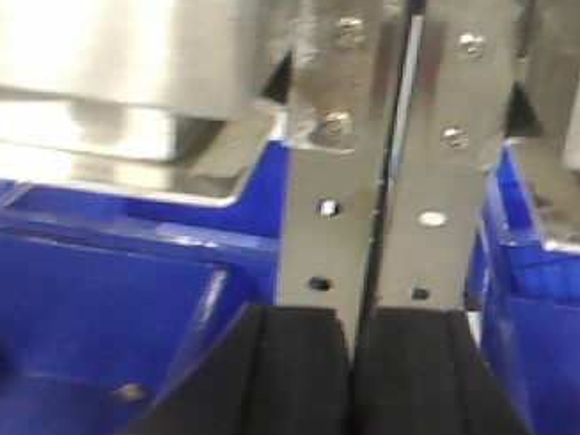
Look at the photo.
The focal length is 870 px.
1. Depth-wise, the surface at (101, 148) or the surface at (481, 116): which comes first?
the surface at (101, 148)
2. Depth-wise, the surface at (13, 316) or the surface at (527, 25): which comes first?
the surface at (527, 25)
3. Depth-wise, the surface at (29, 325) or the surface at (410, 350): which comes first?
the surface at (410, 350)
